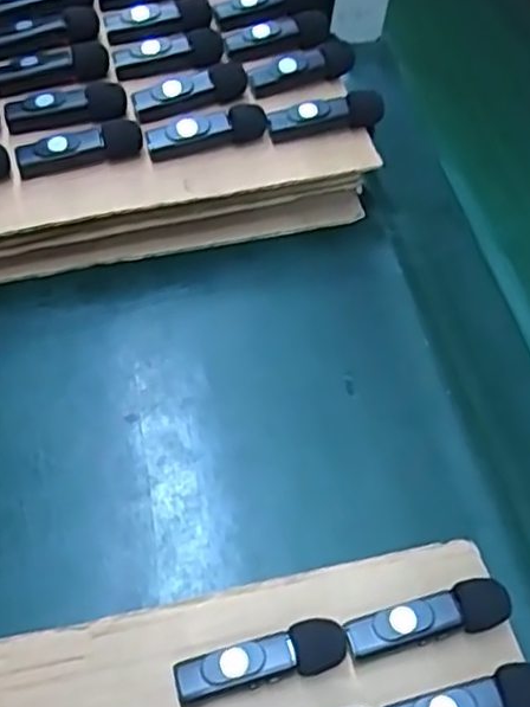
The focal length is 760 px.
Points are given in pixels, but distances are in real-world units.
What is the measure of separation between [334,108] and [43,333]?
0.635ft

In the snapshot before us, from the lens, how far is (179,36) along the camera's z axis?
444 mm

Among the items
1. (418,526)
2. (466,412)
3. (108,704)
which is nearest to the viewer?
(108,704)

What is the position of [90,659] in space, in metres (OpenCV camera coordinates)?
(-0.068, 0.119, 0.302)

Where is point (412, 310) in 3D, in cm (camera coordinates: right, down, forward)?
(7.8, -2.3, 40.1)

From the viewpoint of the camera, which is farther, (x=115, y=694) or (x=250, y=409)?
(x=250, y=409)

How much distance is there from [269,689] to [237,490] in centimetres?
8.4

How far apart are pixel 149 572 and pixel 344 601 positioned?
3.25 inches

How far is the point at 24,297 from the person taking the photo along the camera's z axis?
16.00 inches

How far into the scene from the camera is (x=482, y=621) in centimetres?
30.0

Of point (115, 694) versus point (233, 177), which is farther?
point (233, 177)

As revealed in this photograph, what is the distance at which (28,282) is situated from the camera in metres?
0.41

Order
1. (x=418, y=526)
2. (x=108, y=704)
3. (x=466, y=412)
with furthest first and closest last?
(x=466, y=412) > (x=418, y=526) > (x=108, y=704)

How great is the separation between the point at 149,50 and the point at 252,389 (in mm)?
209

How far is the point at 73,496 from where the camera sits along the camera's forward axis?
34.6cm

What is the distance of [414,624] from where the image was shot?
296 millimetres

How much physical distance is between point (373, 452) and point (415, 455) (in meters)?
0.02

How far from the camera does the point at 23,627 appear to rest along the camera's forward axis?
0.31 metres

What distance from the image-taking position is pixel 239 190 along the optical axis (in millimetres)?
395

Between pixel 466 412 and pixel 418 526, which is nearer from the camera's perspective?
pixel 418 526

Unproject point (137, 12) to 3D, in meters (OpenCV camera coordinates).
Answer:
(-0.076, -0.204, 0.449)

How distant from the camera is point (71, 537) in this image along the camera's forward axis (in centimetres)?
33.4
